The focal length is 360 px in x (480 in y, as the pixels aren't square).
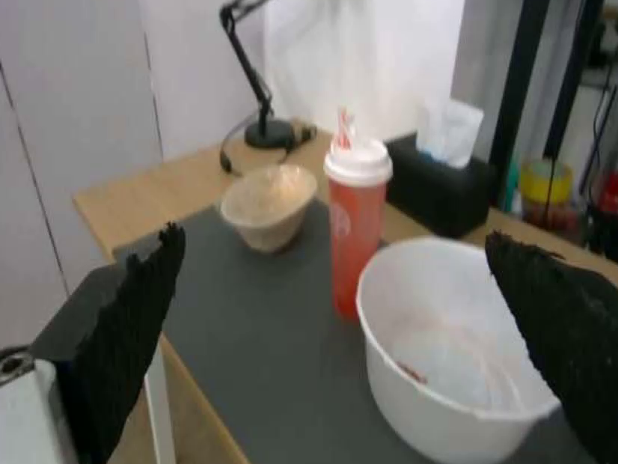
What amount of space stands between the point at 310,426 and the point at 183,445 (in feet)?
3.167

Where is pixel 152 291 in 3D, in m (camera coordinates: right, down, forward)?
(-0.043, 0.012, 0.098)

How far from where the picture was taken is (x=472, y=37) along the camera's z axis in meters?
0.819

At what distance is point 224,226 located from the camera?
2.339ft

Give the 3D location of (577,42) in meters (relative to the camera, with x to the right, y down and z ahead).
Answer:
(0.828, -0.438, 1.123)

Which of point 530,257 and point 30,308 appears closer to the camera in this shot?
point 530,257

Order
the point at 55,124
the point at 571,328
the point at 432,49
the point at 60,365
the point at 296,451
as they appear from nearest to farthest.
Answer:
the point at 60,365 → the point at 571,328 → the point at 296,451 → the point at 432,49 → the point at 55,124

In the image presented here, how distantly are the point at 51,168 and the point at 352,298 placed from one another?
1.083 metres

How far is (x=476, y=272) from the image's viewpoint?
0.497 m

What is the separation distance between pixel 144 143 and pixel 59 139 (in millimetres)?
261

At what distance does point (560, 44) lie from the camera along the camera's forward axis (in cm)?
117.4

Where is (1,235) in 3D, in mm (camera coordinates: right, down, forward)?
(-938, 8, 1094)

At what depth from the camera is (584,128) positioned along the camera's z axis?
5.344ft

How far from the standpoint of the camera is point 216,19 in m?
1.241

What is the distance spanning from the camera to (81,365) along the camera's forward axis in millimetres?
70

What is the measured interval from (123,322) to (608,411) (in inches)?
4.36

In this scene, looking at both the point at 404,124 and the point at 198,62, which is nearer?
the point at 404,124

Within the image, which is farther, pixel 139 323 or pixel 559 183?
pixel 559 183

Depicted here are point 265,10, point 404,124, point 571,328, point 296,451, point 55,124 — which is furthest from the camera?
point 265,10

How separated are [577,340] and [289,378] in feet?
1.345

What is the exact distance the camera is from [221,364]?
482mm

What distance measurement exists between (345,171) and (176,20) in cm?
100.4

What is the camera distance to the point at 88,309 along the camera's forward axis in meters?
0.080
